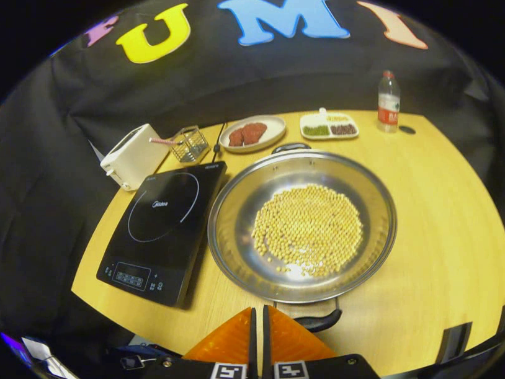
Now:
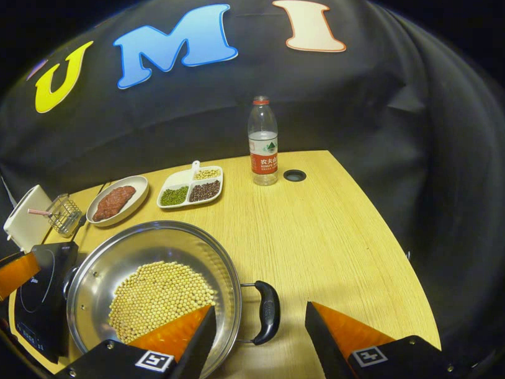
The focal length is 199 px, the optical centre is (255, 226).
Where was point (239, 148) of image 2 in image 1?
[354, 105]
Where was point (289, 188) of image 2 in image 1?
[406, 138]
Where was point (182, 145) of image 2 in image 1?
[303, 97]
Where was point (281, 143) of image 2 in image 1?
hidden
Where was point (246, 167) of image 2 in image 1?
[368, 118]
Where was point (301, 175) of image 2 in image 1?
[411, 130]
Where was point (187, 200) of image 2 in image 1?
[331, 134]
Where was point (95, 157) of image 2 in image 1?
[211, 100]
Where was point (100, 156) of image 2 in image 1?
[218, 99]
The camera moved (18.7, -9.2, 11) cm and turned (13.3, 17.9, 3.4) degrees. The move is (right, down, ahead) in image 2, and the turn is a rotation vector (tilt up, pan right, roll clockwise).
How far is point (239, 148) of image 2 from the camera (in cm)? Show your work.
Same point in image 1: (354, 105)
Lens distortion: too large to triangulate
Depth by eye ≈ 55.3 cm
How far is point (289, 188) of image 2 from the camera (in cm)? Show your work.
Same point in image 1: (406, 138)
Lens distortion: too large to triangulate
Depth by eye ≈ 43.0 cm
